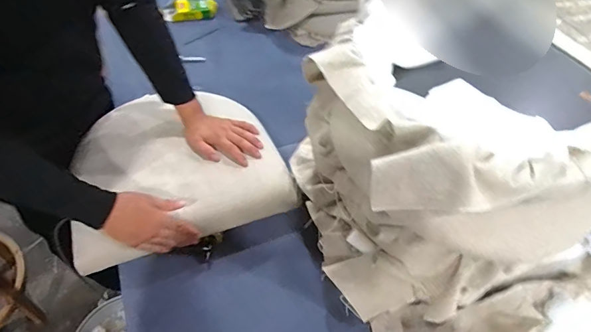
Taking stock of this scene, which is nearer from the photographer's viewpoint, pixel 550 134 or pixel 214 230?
pixel 550 134

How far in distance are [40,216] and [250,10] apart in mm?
940

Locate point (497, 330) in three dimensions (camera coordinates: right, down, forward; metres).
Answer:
(0.341, 0.277, 0.683)

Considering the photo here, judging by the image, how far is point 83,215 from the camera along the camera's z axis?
2.576 ft

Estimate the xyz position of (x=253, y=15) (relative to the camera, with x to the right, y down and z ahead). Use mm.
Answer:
(-146, -522, 1403)

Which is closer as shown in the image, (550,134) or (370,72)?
(550,134)

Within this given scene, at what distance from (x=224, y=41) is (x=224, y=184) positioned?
0.702 metres

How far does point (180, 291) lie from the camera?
0.806 m

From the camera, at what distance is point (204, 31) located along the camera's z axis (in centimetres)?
137.7

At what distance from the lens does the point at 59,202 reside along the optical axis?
29.85 inches

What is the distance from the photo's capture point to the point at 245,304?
0.778 metres

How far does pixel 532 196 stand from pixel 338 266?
353 millimetres

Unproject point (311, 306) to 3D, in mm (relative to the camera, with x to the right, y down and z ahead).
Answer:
(30, 271, 779)

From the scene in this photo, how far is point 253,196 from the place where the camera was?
0.853 m

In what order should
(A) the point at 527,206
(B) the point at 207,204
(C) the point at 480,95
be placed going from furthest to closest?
1. (B) the point at 207,204
2. (C) the point at 480,95
3. (A) the point at 527,206

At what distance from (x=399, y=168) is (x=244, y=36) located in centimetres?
101.6

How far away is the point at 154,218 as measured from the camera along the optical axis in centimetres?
74.6

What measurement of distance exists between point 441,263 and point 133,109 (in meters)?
0.813

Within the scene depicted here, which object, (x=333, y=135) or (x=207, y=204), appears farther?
(x=207, y=204)

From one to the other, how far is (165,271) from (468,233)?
0.584m

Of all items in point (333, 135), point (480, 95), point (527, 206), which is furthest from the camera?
point (333, 135)

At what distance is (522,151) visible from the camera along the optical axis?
0.502 m

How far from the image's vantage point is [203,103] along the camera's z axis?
105.7cm
